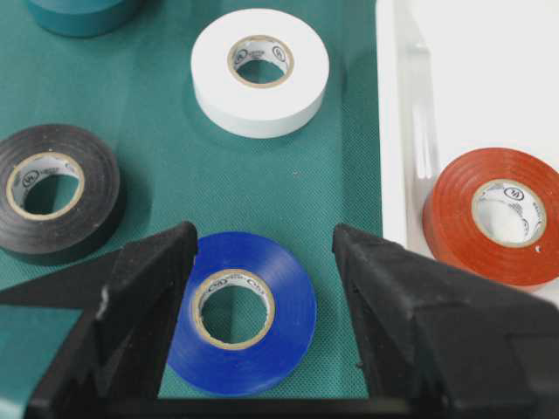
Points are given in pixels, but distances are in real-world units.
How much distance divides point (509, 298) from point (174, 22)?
299mm

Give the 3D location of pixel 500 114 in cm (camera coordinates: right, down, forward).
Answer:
(12.8, -5.9, 32.5)

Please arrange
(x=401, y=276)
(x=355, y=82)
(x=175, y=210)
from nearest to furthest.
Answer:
1. (x=401, y=276)
2. (x=175, y=210)
3. (x=355, y=82)

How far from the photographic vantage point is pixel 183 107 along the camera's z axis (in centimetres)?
31.7

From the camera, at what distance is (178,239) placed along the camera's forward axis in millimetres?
133

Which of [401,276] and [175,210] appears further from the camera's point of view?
[175,210]

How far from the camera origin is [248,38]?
12.36 inches

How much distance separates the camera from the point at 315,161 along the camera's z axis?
307 mm

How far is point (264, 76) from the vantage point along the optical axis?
32.8 centimetres

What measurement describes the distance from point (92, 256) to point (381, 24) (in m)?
0.19

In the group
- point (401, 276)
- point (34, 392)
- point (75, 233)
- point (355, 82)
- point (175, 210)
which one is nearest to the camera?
point (34, 392)

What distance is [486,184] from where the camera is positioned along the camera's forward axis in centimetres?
28.3

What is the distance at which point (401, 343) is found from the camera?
10.2 cm

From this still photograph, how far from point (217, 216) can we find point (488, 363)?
0.22 m

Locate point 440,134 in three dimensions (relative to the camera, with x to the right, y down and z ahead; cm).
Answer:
(9.1, -4.6, 31.7)

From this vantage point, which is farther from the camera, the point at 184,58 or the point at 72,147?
the point at 184,58

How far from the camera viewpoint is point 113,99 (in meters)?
0.32

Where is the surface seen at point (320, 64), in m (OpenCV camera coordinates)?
(0.023, -0.084, 0.309)

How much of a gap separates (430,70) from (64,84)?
211 mm

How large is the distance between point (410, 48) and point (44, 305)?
11.60 inches

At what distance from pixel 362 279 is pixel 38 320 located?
0.07 metres

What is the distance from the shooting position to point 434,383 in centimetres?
8.5

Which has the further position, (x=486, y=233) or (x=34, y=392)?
(x=486, y=233)
